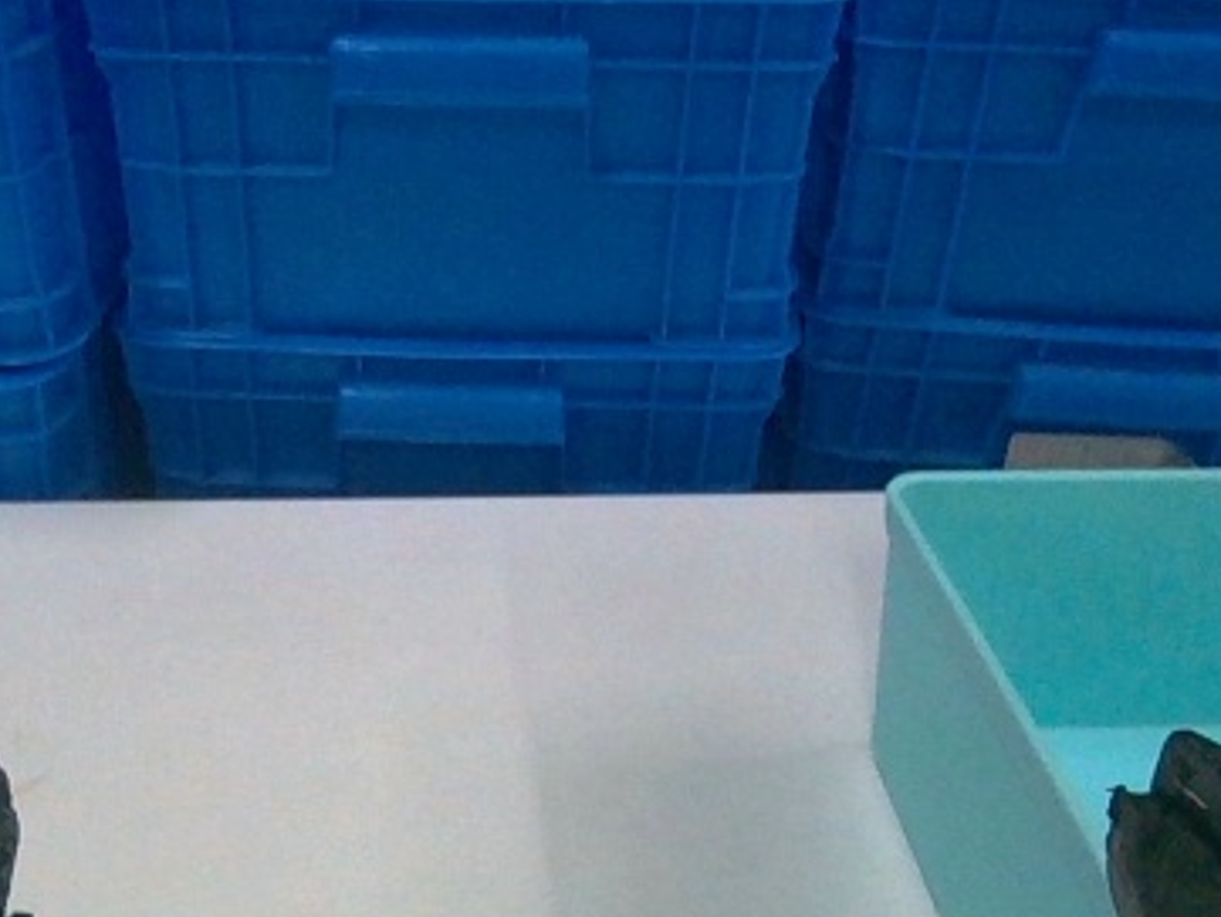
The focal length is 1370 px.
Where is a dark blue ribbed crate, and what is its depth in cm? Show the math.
Pixel: (525, 153)
Endpoints: (113, 94), (813, 94)
Size in the image = 813 − 113 = 700 px
Real size ≈ 29.0 cm
Distance = focal length × real size ÷ size in the image = 1370 × 29.0 ÷ 700 = 56.8 cm
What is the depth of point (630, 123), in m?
0.566
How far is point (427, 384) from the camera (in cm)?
62.6
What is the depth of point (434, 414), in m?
0.623
